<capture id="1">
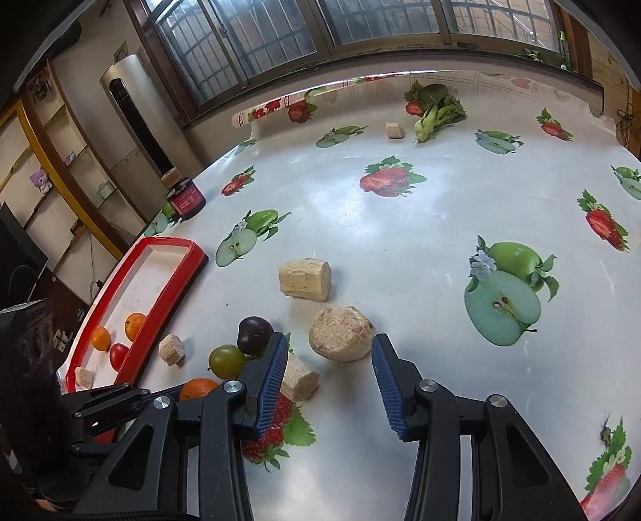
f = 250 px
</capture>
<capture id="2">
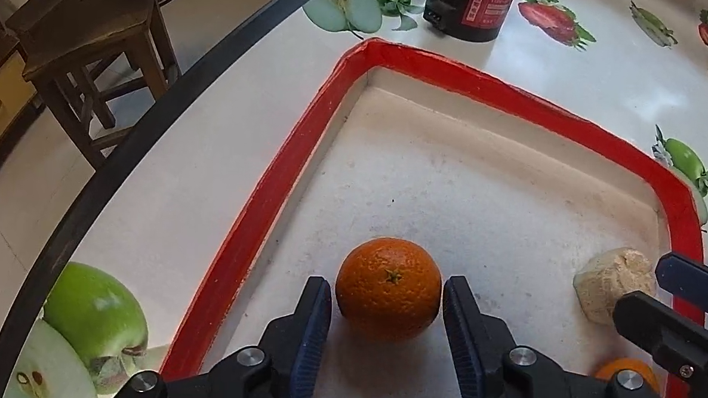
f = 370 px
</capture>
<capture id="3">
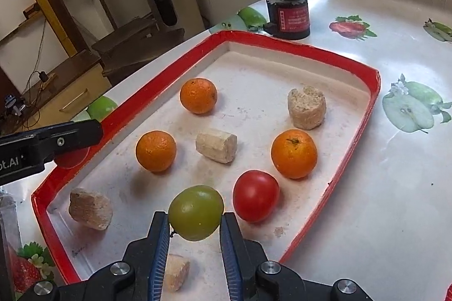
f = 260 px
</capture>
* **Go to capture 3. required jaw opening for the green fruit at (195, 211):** 29 mm
